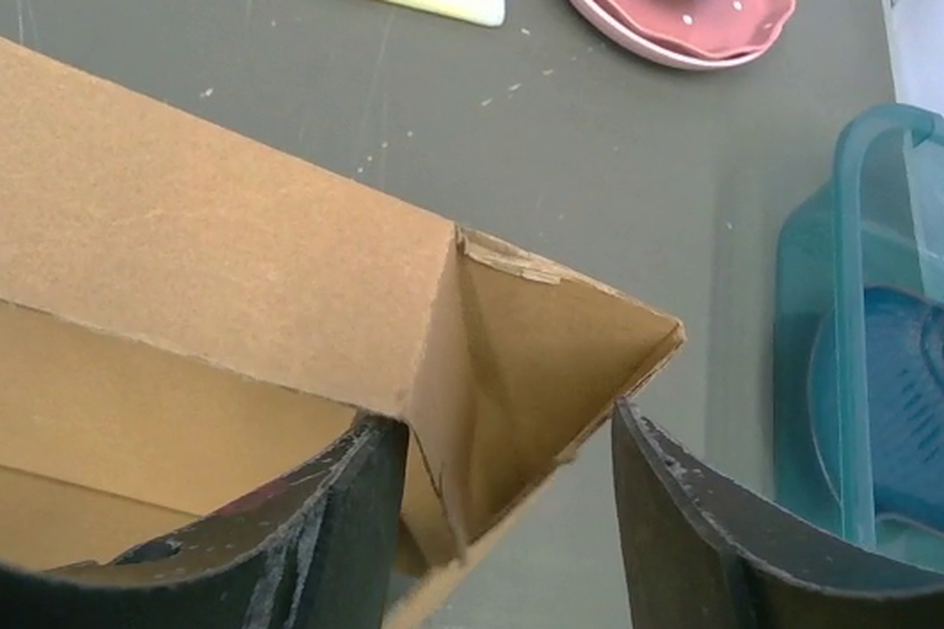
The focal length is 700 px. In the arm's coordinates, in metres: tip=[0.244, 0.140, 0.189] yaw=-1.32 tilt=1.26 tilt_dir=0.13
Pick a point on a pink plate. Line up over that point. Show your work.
Pink plate: at (733, 23)
Where the gripper would land: (361, 501)
Offset right in the image ≈ 0.214 m
Offset up in the image ≈ 0.318 m
Image right, in the arm's axes = (cos(yaw), sin(yaw)) = (cos(-1.32), sin(-1.32)) = (0.248, -0.969)
Image up, in the arm's axes = (-sin(yaw), cos(yaw)) = (0.969, 0.248)
Move = offset right × image right + offset up × image up = 0.214 × (0.248, -0.969) + 0.318 × (0.969, 0.248) = (0.361, -0.129) m
New position = tip + move = (0.244, 0.140) + (0.361, -0.129) = (0.605, 0.011) m
Length of the move = √(0.361² + (-0.129)²) = 0.383 m
Lined up to begin with (within 0.02 m)? 0.383 ≥ 0.02, so no
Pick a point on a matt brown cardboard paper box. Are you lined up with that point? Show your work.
Matt brown cardboard paper box: at (260, 324)
Where the gripper would land: (361, 501)
Offset right in the image ≈ -0.052 m
Offset up in the image ≈ 0.010 m
Image right, in the arm's axes = (cos(yaw), sin(yaw)) = (cos(-1.32), sin(-1.32)) = (0.248, -0.969)
Image up, in the arm's axes = (-sin(yaw), cos(yaw)) = (0.969, 0.248)
Move = offset right × image right + offset up × image up = -0.052 × (0.248, -0.969) + 0.010 × (0.969, 0.248) = (-0.003, 0.053) m
New position = tip + move = (0.244, 0.140) + (-0.003, 0.053) = (0.241, 0.193) m
Length of the move = √((-0.003)² + 0.053²) = 0.053 m
Lined up (within 0.02 m)? 0.053 ≥ 0.02, so no
